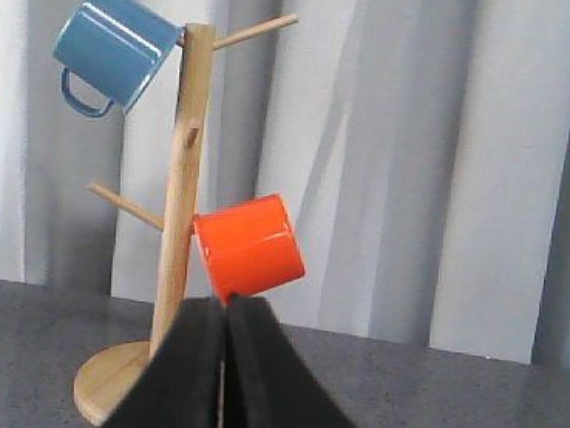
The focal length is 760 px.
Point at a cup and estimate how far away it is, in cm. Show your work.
Position in the image: (113, 44)
Edge pixels: (66, 25), (148, 83)
Size in pixels = sqrt((148 - 66)**2 + (83 - 25)**2) = 100 px
Physical size ~ 6.6 cm
Distance = focal length * physical size / size in pixels = 760 * 6.6 / 100 = 50.2 cm
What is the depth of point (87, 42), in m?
0.506
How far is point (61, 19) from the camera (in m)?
0.717
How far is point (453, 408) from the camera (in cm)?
62.7
